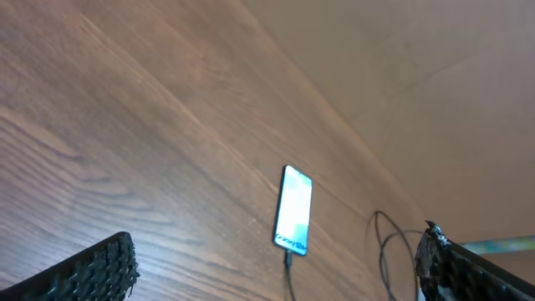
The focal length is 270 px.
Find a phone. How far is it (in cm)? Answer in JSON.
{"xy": [290, 237], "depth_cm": 47.3}
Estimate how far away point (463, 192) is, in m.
0.843
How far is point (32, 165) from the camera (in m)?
0.277
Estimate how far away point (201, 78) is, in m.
0.478
